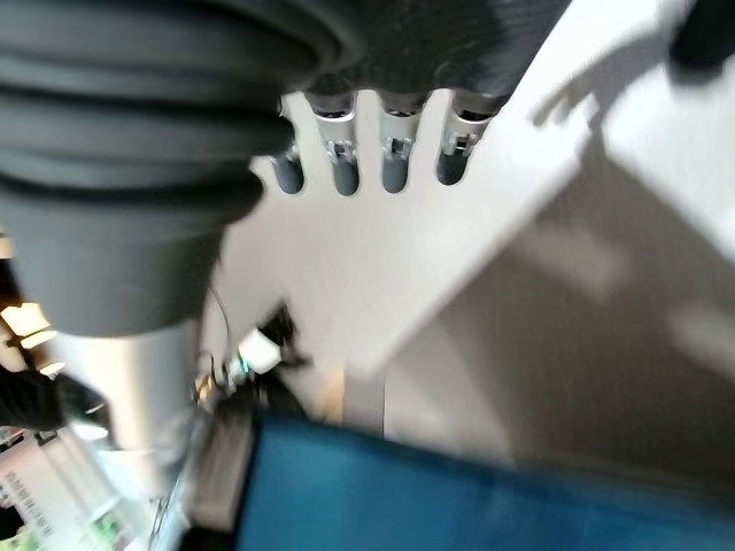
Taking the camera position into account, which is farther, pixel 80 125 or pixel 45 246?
pixel 45 246

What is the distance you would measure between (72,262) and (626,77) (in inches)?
15.88

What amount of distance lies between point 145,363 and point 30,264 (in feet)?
0.164

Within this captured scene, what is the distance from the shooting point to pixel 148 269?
9.0 centimetres

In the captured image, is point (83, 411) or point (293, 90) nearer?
point (293, 90)

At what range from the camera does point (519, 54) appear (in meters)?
0.079

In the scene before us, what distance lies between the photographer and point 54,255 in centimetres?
8.2

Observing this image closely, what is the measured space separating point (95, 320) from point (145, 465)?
10.3 centimetres

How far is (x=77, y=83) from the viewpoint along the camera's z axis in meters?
0.048

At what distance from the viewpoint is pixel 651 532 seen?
0.167m

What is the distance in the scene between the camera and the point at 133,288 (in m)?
0.086

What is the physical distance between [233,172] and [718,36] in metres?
0.380

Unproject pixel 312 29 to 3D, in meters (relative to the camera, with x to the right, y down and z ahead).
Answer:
(-0.006, -0.041, 0.056)

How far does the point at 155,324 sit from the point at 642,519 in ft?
0.742

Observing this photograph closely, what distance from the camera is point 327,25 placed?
5.7 cm

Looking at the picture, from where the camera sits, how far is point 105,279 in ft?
0.264

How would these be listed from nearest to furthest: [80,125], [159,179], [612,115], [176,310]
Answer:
[80,125] < [159,179] < [176,310] < [612,115]

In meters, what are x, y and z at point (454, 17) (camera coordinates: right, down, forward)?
(0.019, -0.050, 0.065)

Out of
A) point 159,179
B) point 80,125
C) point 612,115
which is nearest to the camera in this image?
point 80,125

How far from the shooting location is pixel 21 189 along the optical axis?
67mm

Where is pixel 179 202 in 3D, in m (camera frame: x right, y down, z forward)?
(-0.038, -0.020, 0.081)

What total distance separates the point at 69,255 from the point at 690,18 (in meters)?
0.413

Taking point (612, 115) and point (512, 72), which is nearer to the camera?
point (512, 72)
